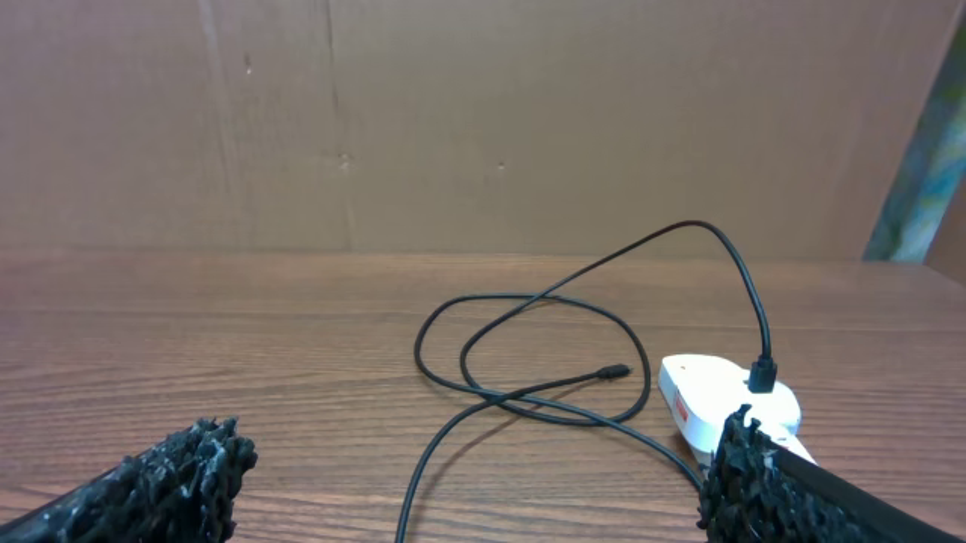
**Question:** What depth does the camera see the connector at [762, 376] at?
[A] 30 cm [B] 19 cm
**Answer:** [A]

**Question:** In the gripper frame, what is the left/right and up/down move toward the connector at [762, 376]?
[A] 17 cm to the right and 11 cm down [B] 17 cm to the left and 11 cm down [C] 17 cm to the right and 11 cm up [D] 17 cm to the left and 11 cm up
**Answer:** [A]

